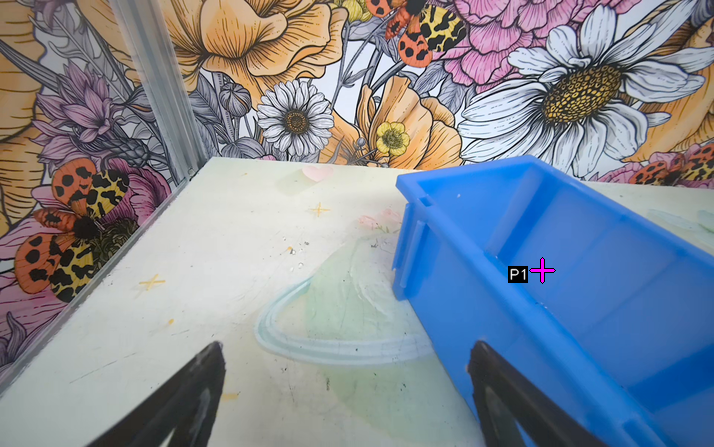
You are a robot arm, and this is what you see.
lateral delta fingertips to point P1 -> From here, 19.5 cm right.
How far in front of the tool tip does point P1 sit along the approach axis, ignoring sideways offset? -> 13.5 cm from the fingertips.
